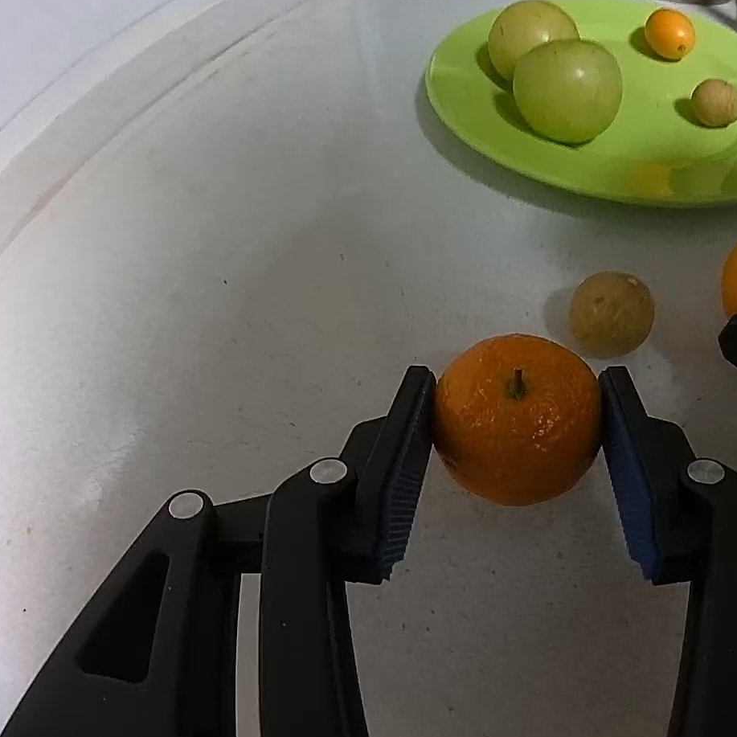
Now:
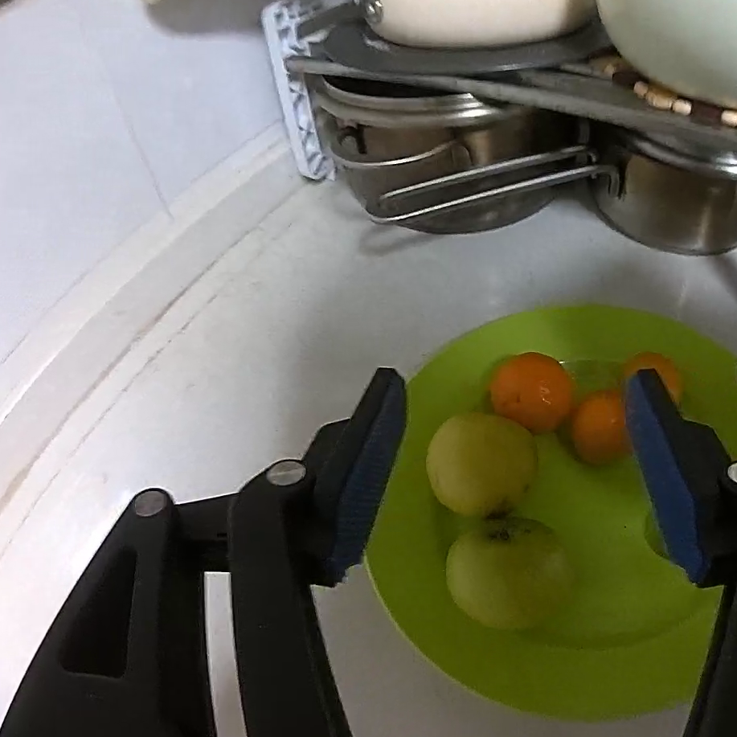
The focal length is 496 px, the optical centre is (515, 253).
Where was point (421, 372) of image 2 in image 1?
[472, 23]
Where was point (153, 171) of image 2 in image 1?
out of view
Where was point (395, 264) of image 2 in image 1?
[437, 2]
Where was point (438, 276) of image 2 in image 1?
[474, 5]
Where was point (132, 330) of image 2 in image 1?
[193, 61]
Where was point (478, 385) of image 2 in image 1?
hidden
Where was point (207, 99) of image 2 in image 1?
out of view
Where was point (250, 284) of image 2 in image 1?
[307, 25]
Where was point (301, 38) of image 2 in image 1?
out of view
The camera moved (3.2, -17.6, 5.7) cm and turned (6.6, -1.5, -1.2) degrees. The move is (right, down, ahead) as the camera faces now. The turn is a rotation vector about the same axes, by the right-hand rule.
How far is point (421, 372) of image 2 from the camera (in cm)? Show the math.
Match in image 1: (472, 23)
Lens distortion: too large to triangulate
Depth ~ 25.2 cm
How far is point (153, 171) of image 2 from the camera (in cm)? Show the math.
Match in image 1: out of view, so can't triangulate
Depth ~ 28.0 cm
